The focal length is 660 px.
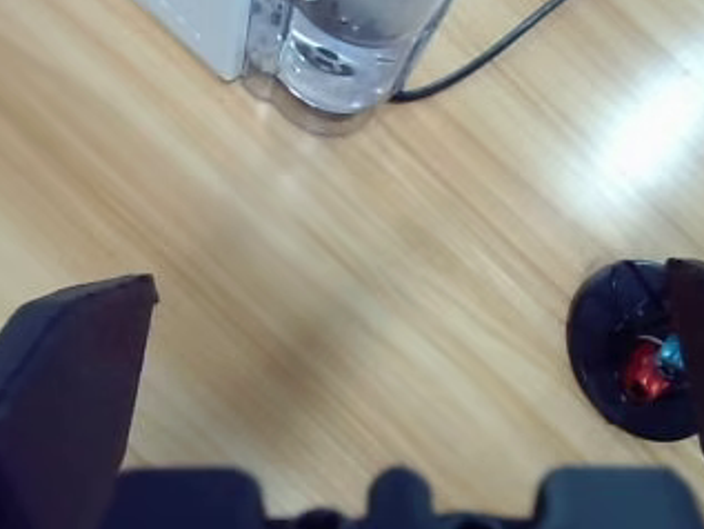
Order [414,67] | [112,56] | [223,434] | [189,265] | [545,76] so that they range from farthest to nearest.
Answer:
[545,76] → [414,67] → [112,56] → [189,265] → [223,434]

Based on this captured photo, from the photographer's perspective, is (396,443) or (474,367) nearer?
(396,443)

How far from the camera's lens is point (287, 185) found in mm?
365

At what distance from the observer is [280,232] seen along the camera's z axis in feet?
1.17

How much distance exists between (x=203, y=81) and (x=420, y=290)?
6.46 inches

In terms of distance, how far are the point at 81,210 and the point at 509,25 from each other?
291 mm

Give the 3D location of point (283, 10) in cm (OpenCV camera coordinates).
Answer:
(-3.1, -11.4, 30.9)

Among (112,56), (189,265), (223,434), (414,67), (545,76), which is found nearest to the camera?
(223,434)

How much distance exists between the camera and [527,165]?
0.41m

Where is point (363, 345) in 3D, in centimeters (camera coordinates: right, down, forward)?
(0.6, 4.3, 34.5)

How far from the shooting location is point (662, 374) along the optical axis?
0.34 metres

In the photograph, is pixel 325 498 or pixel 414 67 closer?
pixel 325 498

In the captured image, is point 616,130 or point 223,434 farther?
point 616,130

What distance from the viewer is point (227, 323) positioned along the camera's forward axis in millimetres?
332

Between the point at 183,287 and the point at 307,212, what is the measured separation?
0.255ft

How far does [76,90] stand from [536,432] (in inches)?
11.85

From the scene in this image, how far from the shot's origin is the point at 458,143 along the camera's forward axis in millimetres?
403

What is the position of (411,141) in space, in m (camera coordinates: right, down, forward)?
(0.036, -0.072, 0.394)

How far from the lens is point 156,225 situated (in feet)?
1.11

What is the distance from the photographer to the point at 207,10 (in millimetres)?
333

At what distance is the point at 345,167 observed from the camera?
378 millimetres

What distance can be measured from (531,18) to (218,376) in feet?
1.01

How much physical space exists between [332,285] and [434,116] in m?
0.13
